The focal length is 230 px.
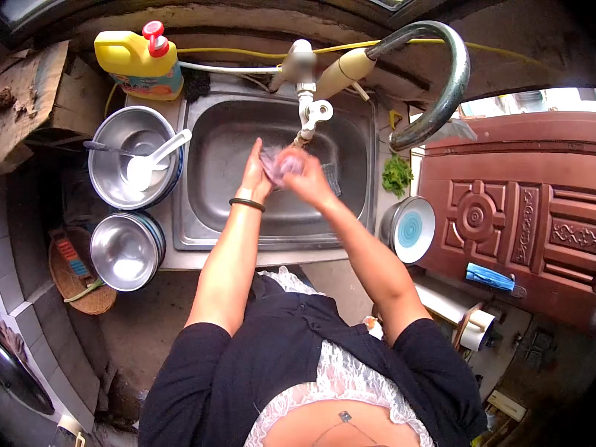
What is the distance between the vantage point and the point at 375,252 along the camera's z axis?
0.367 meters

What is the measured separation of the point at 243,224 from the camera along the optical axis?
0.398 metres

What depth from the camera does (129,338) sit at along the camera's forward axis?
3.581 ft

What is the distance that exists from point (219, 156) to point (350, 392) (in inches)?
24.92

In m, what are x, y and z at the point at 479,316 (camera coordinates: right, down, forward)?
(1.185, 0.599, 1.041)

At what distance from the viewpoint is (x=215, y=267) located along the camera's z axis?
35.0cm

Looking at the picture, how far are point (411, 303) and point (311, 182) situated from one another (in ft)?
0.864

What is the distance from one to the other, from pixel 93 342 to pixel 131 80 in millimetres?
1640

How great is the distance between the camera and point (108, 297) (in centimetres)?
75.2

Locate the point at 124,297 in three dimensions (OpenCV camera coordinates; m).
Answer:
(-0.993, 0.442, 0.990)

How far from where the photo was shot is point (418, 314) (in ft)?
1.004

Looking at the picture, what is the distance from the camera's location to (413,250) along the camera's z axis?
0.600 meters

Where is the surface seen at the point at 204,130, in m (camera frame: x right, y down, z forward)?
(-0.276, -0.277, 0.602)

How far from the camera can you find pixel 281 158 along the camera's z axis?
405mm

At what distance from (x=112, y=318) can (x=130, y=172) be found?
1228mm

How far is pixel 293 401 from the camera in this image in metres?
0.176
